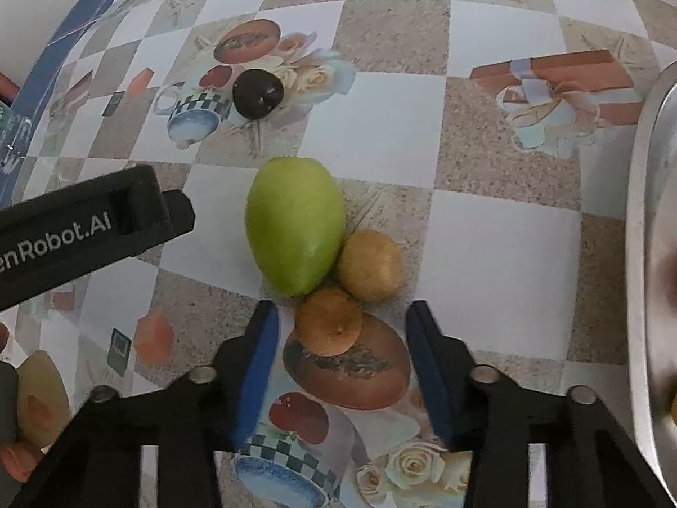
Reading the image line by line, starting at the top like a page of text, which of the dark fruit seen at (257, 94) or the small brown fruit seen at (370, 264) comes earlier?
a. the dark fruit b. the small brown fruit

a. the dark fruit

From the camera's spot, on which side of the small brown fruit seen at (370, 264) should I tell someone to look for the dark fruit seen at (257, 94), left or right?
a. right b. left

b. left

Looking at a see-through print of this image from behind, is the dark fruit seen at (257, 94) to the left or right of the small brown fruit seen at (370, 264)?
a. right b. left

a. right

